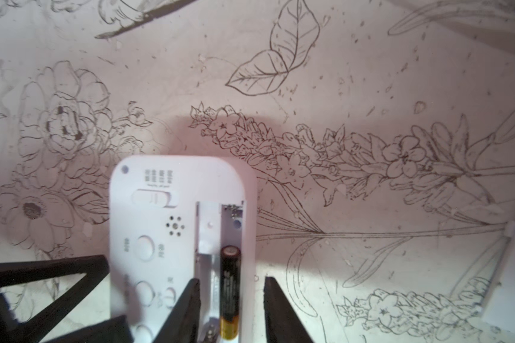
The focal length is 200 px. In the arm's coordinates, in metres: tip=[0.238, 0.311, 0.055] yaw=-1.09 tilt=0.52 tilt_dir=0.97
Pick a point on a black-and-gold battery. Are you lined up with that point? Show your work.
Black-and-gold battery: pixel (230, 286)
Spot straight below the gripper: (233, 289)
Gap right in the image ≈ -0.001 m
Gap up in the image ≈ 0.002 m
Image right, in the arm's axes = (cos(yaw), sin(yaw)) = (cos(-1.09), sin(-1.09)) = (0.462, -0.887)
Image up, in the arm's axes = (-sin(yaw), cos(yaw)) = (0.887, 0.462)
Move = gap right × image right + gap up × image up = -0.001 × (0.462, -0.887) + 0.002 × (0.887, 0.462) = (0.001, 0.002) m
Target = tip + move = (0.238, 0.311) + (0.001, 0.002) = (0.239, 0.313) m
Distance to move = √(0.001² + 0.002²) = 0.002 m
Lined up (within 0.02 m)? 0.002 < 0.02, so yes
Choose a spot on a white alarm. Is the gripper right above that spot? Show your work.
White alarm: pixel (151, 223)
Spot straight below the gripper: (233, 289)
Gap right in the image ≈ -0.042 m
Gap up in the image ≈ 0.028 m
Image right, in the arm's axes = (cos(yaw), sin(yaw)) = (cos(-1.09), sin(-1.09)) = (0.462, -0.887)
Image up, in the arm's axes = (-sin(yaw), cos(yaw)) = (0.887, 0.462)
Move = gap right × image right + gap up × image up = -0.042 × (0.462, -0.887) + 0.028 × (0.887, 0.462) = (0.005, 0.050) m
Target = tip + move = (0.238, 0.311) + (0.005, 0.050) = (0.243, 0.361) m
Distance to move = √(0.005² + 0.050²) = 0.050 m
Lined up (within 0.02 m)? 0.050 ≥ 0.02, so no
